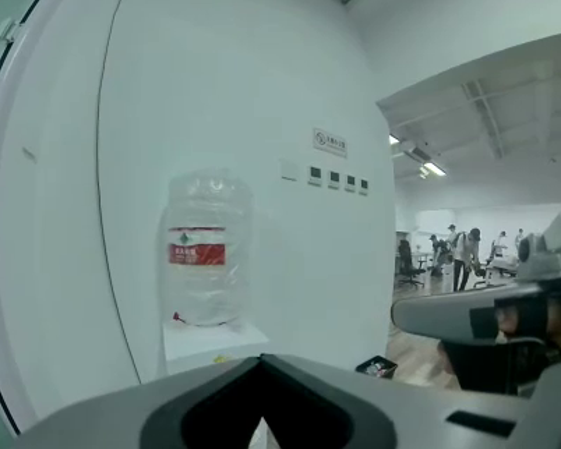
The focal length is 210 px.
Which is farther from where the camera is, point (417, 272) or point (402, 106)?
point (417, 272)

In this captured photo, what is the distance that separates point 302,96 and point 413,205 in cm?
615.1

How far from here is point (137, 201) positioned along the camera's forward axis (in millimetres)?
617

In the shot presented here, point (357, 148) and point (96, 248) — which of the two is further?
point (357, 148)

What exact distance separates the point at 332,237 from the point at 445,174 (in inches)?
248.53

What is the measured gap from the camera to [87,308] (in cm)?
48.9

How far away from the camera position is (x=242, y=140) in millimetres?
856

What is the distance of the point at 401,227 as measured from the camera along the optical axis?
18.806 feet

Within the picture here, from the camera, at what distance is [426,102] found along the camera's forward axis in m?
1.398

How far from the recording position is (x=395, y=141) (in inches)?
163.13

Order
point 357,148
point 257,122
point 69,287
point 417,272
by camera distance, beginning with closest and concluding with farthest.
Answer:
point 69,287
point 257,122
point 357,148
point 417,272

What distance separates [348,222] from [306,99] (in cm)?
71.5

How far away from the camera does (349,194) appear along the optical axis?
4.003 feet

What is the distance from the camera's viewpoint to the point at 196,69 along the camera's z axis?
2.458 ft

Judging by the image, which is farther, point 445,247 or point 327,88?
point 445,247

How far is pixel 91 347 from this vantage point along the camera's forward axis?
0.475 m

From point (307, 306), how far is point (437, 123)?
204.84 inches

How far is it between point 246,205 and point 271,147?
1.486 feet

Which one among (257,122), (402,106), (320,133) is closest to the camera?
(257,122)

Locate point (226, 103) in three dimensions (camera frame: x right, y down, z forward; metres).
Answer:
(-0.216, -0.515, 0.822)

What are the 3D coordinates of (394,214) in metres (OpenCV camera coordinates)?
(0.859, -0.092, 1.519)

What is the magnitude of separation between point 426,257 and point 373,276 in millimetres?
5221

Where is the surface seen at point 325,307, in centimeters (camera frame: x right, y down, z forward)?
(25.4, 44.9, 108.7)
